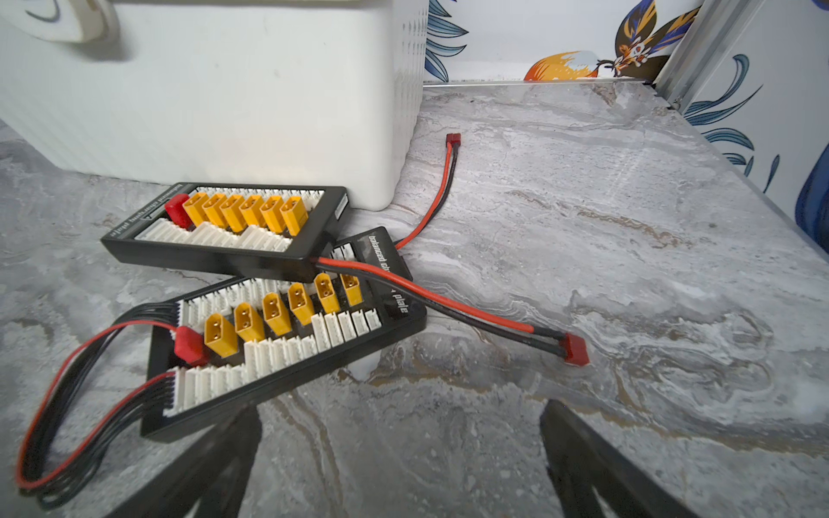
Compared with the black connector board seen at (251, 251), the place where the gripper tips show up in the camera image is lower.
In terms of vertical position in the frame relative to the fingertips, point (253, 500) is further down.
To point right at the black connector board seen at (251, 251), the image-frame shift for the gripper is up.
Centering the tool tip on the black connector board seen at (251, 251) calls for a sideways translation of 83mm to the left.
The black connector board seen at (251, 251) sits 159mm from the camera.
